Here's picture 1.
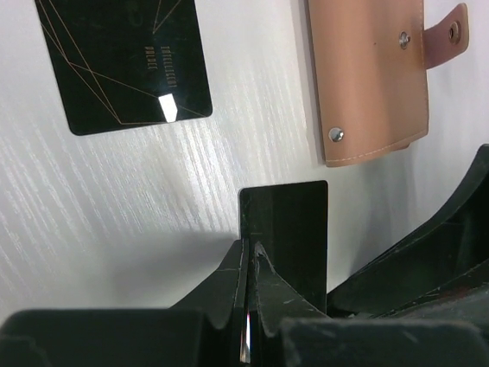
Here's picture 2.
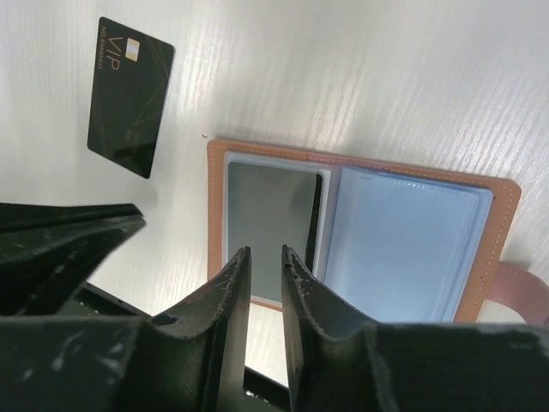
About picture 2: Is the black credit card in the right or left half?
left
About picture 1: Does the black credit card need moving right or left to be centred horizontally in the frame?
right
